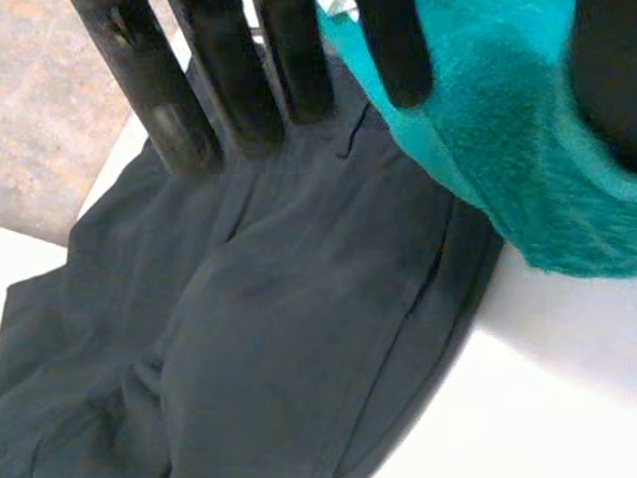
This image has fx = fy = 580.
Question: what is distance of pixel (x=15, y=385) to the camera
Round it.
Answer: 40 cm

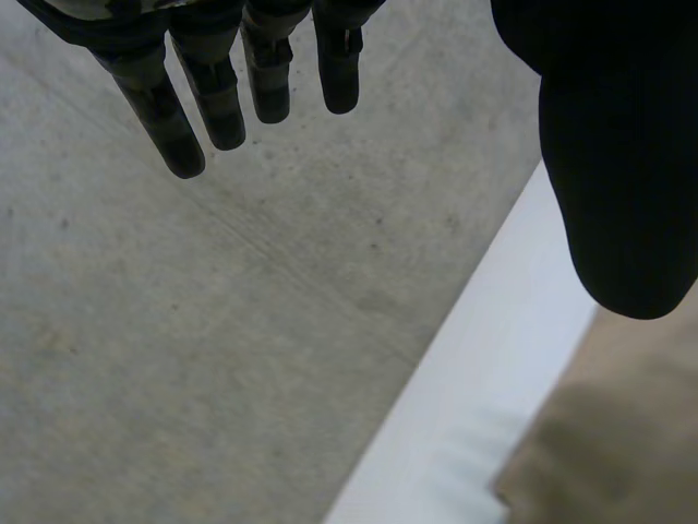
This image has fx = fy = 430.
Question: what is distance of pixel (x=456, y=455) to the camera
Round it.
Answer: 39 cm

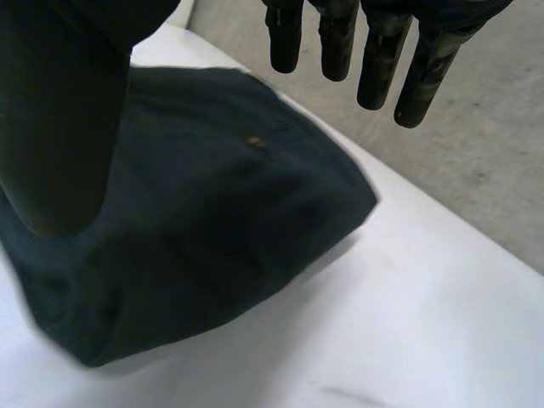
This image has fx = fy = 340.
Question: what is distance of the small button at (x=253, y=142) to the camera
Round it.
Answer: 25 cm

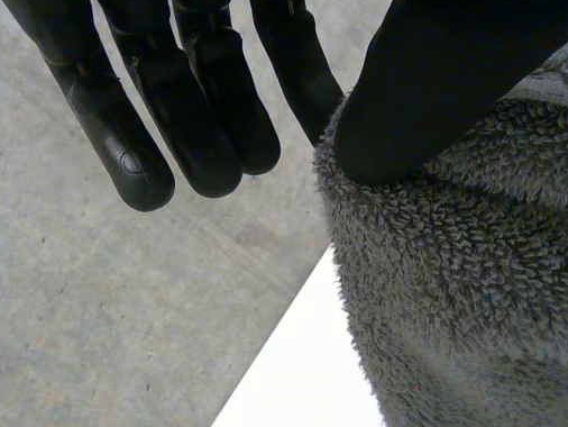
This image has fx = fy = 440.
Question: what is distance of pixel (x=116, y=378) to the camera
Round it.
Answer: 55 cm

